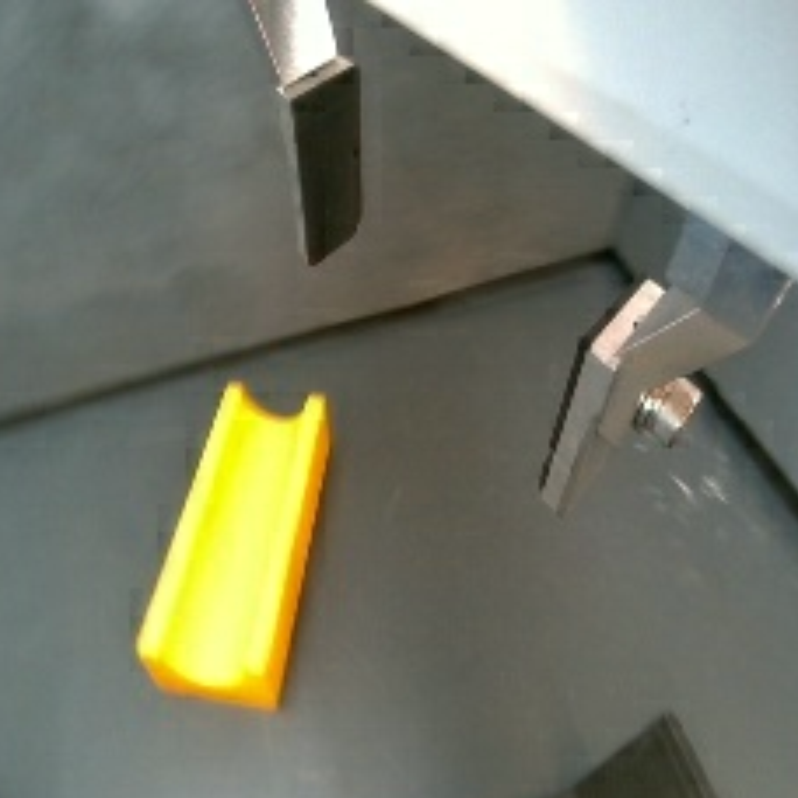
(1) How much jaw opening does the small yellow-orange plastic arch block require in millimetres?
Solution: 51
